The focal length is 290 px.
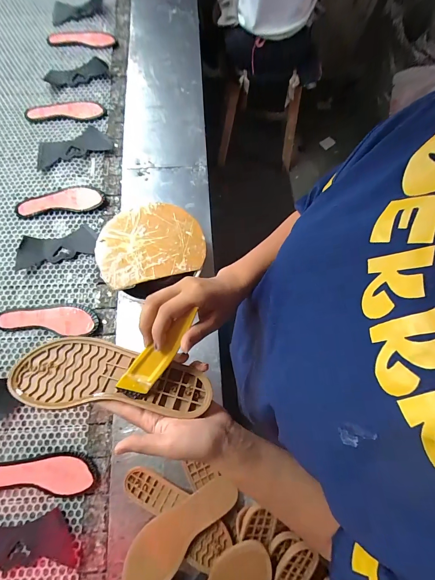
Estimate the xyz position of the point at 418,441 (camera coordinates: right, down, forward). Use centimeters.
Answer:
(11.8, 8.9, 16.8)

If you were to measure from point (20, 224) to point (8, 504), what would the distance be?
0.65 m

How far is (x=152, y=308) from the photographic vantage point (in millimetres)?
301

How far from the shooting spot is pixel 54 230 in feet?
2.52

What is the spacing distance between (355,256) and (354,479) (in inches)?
6.49

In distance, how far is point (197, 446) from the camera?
277mm

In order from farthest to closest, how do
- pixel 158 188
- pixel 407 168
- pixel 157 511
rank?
1. pixel 158 188
2. pixel 157 511
3. pixel 407 168

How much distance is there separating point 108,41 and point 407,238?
1295mm

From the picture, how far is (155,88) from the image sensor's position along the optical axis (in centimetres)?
90.9

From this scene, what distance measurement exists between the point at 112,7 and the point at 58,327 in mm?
1251

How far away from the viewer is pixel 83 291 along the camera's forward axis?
2.356 feet

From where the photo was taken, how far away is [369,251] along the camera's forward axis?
0.22 m

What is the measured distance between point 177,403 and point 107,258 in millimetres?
430

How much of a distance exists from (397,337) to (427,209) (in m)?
0.09

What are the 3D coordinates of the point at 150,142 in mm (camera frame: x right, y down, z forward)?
(-194, -430, 832)

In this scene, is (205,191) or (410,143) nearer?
(410,143)

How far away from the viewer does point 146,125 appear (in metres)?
0.85

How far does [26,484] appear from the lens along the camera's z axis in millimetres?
582

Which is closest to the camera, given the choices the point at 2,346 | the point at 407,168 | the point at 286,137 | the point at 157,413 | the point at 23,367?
the point at 407,168

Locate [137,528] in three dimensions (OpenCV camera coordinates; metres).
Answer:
(-0.153, 0.453, 0.543)

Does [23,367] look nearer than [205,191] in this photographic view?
Yes

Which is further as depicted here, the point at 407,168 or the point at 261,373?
the point at 261,373

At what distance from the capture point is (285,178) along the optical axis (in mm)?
1679
